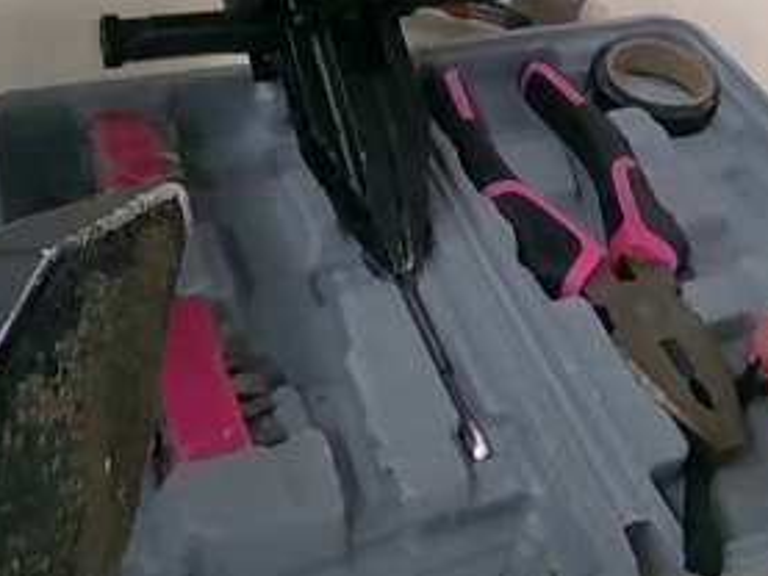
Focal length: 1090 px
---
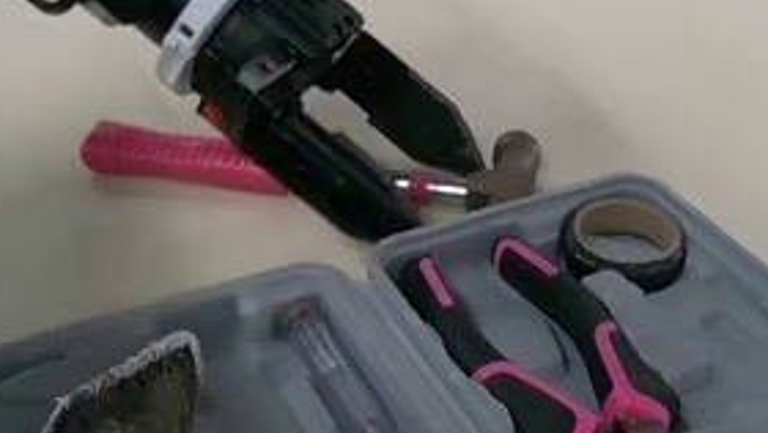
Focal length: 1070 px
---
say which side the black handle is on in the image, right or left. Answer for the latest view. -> right
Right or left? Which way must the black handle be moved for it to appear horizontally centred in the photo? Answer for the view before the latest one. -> right
